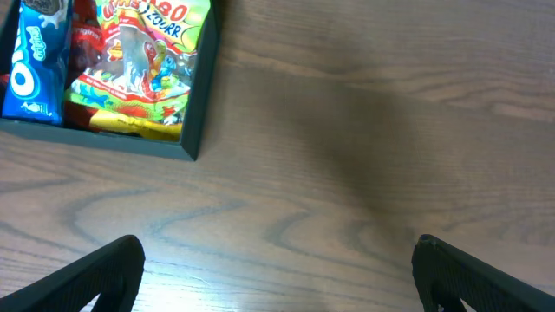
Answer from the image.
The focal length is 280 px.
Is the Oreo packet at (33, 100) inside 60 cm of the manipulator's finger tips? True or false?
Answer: True.
